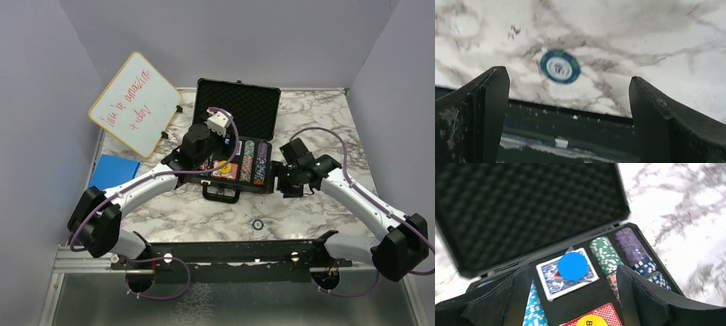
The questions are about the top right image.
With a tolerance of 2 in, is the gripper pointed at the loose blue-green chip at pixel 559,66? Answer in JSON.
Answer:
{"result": false}
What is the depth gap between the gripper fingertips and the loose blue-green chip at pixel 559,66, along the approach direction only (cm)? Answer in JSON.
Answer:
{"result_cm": 8.2}
